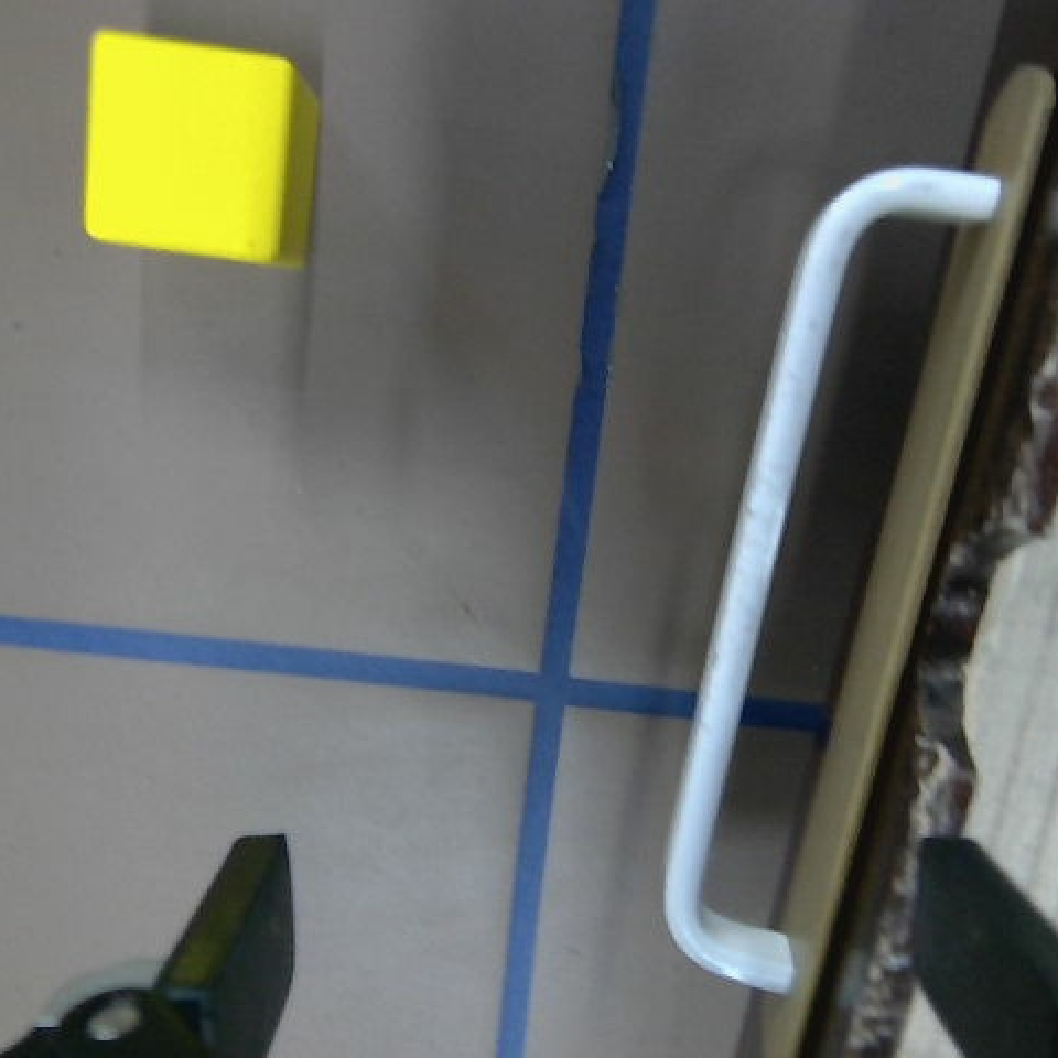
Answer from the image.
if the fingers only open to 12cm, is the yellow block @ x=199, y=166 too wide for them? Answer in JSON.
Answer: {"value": false}
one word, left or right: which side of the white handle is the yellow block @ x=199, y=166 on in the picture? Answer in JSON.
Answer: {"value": "left"}
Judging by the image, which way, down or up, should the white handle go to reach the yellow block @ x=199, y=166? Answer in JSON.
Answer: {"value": "up"}
